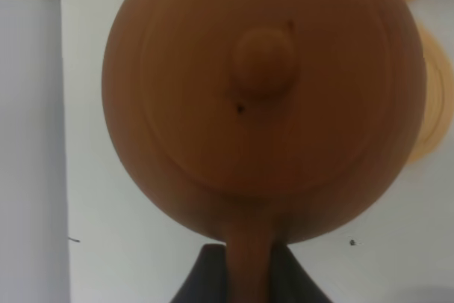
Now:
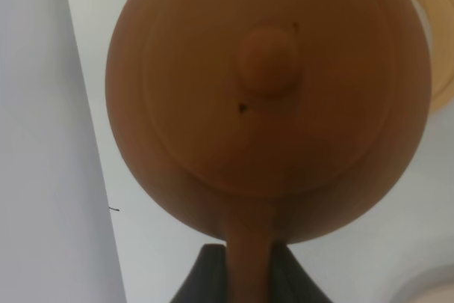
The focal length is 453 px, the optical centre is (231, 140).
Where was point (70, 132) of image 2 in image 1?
[39, 155]
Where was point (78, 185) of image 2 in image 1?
[38, 211]
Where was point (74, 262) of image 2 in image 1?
[19, 296]
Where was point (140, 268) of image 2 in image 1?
out of view
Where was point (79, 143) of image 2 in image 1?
[47, 167]
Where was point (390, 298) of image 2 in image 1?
out of view
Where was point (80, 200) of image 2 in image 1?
[37, 228]
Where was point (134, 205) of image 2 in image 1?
[97, 237]
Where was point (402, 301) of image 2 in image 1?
out of view
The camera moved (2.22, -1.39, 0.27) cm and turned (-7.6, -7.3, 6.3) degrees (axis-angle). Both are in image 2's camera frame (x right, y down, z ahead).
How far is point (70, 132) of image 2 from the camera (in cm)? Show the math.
Match in image 1: (39, 155)
Lens distortion: small
With the camera's turn undone = (39, 155) rotated by (7.6, 7.3, -6.3) degrees = (103, 113)
Disparity in x = 103 - 70 = 33 px
Pixels from centre = 103 - 231 = -128 px
Depth = (focal length * move right - pixels from centre * move ahead) / disparity = (453 * 2.22 - (-128) * 0.27) / 33 = (1005.66 - (-34.56)) / 33 = 1040.22 / 33 = 31.5 cm
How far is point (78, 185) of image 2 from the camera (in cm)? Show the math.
Match in image 1: (38, 211)
Lens distortion: small
With the camera's turn undone = (38, 211) rotated by (7.6, 7.3, -6.3) degrees = (110, 165)
Disparity in x = 110 - 78 = 32 px
Pixels from centre = 110 - 231 = -121 px
Depth = (focal length * move right - pixels from centre * move ahead) / disparity = (453 * 2.22 - (-121) * 0.27) / 32 = (1005.66 - (-32.67)) / 32 = 1038.33 / 32 = 32.4 cm
